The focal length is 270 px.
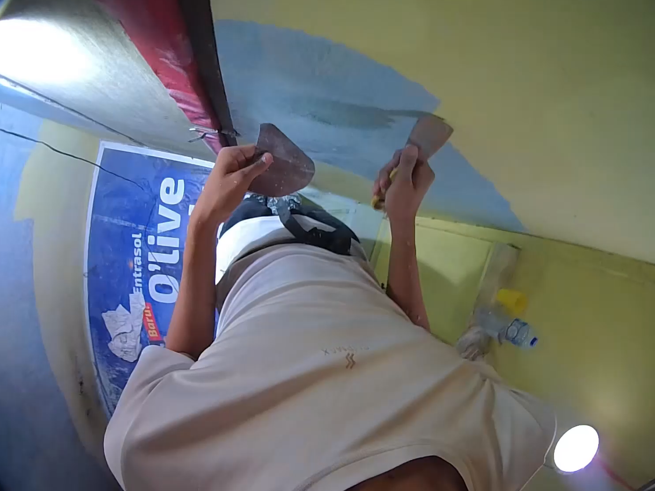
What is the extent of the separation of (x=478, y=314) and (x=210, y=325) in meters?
1.002

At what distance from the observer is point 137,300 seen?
184.0cm

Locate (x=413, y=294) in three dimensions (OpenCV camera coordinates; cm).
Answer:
(13.7, 7.9, 41.3)

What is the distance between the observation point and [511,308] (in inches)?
35.28

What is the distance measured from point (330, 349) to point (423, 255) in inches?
57.40

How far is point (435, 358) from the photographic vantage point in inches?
8.67

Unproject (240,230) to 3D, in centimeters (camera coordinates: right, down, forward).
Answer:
(-15.9, -2.7, 47.4)

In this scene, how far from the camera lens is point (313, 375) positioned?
182 millimetres

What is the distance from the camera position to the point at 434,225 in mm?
1514

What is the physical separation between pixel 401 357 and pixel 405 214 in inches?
9.20

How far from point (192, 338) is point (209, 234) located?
0.523ft

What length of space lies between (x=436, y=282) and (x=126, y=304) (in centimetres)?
240.5

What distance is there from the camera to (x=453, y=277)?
1.321 meters

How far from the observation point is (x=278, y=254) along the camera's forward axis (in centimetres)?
37.6

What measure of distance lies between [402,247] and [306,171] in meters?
0.185

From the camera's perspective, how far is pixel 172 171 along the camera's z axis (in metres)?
1.699

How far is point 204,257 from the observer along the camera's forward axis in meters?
0.344

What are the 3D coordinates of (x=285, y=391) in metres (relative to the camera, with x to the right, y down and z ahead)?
(-0.031, 0.102, 0.169)
